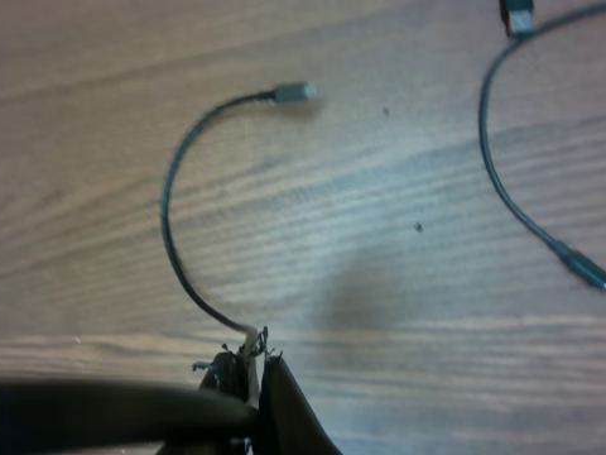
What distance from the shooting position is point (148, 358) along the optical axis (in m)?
0.294

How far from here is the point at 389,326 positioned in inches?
10.79

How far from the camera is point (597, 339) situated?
25.8 centimetres

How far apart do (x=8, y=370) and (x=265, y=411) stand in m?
0.344

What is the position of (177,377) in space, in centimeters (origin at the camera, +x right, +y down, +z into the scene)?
(-9.2, 10.9, 29.0)

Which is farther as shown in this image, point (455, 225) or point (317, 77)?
point (317, 77)

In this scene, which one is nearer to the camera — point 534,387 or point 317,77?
point 534,387

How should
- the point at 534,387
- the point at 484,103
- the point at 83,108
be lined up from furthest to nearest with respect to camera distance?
the point at 83,108 → the point at 484,103 → the point at 534,387

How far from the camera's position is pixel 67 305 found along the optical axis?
30.8 centimetres

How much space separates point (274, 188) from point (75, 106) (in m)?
0.189

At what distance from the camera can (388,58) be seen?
29.3 centimetres

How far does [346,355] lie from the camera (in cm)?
27.6

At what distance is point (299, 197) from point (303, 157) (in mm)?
29

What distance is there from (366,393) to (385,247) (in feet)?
0.316

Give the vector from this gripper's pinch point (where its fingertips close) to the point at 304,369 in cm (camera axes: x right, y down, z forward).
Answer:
(1.1, 6.2, 18.4)

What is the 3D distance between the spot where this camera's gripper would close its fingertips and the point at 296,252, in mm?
194

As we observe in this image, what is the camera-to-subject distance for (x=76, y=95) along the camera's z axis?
1.072ft

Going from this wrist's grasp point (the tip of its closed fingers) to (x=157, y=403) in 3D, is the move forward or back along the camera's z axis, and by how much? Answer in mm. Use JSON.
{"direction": "back", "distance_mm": 43}

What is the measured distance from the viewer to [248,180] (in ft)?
0.977

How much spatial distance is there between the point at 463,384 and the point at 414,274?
0.073 metres

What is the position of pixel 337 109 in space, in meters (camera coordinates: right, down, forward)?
(0.024, -0.084, 0.294)

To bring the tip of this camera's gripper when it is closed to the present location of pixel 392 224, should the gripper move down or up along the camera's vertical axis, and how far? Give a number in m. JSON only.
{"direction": "up", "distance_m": 0.037}

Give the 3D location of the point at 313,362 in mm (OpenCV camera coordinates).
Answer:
(6, 90, 278)

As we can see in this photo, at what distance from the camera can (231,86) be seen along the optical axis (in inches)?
12.10

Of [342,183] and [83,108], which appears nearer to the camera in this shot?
[342,183]

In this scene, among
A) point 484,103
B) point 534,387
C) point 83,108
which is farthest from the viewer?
point 83,108

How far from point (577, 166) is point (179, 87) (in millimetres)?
279
